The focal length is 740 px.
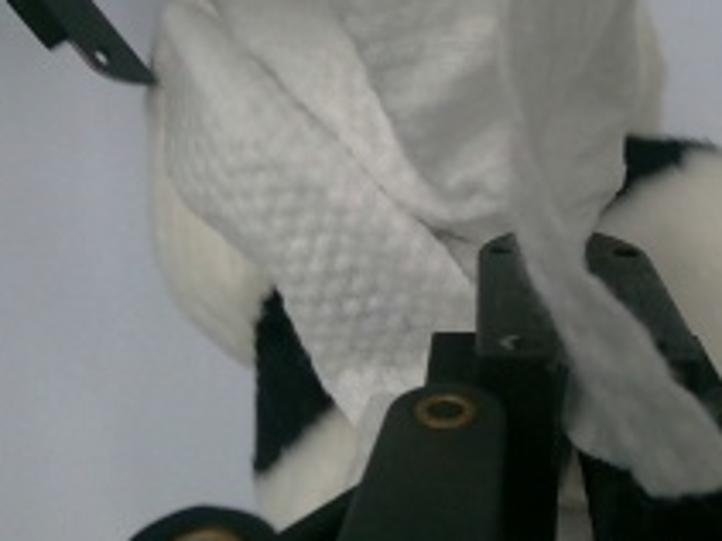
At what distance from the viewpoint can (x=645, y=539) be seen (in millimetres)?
71

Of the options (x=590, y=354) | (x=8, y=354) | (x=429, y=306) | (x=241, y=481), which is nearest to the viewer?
(x=590, y=354)

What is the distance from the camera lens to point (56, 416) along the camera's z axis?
264mm

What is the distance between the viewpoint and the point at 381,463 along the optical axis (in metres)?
0.067

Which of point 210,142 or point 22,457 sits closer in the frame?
point 210,142

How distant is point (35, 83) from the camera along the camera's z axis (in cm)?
31.2

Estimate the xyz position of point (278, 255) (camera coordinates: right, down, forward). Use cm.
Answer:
(-1.3, -0.3, 13.2)

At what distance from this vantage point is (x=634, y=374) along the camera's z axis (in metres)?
0.071

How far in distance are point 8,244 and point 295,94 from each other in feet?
0.641

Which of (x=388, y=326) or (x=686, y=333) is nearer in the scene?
(x=686, y=333)

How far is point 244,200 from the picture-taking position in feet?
0.440

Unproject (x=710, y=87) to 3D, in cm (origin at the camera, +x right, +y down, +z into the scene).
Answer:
(13.5, -7.1, 26.8)

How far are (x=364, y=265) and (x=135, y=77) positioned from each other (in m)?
0.094

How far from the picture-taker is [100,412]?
0.262 meters

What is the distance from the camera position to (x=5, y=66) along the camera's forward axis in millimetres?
317

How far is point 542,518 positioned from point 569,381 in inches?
0.59

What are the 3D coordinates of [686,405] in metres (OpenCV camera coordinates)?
(0.030, 0.013, 0.066)

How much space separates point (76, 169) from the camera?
0.971ft

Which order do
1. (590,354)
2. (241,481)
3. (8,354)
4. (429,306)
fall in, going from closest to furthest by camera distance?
(590,354) → (429,306) → (241,481) → (8,354)

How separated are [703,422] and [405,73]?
6.1 cm

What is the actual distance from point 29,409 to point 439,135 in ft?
0.682

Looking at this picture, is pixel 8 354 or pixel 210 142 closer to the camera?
pixel 210 142
